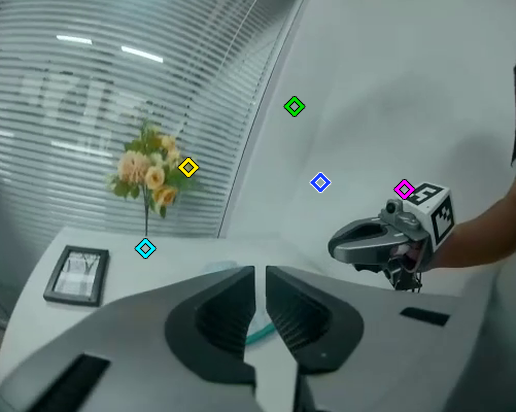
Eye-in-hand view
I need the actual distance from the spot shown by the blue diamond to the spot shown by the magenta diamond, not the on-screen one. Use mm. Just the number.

312

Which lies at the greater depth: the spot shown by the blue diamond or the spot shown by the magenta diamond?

spot shown by the blue diamond

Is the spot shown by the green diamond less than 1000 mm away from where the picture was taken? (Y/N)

Y

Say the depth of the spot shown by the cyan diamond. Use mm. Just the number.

398

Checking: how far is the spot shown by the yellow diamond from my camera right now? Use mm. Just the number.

344

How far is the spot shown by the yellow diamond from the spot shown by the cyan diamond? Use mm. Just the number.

275

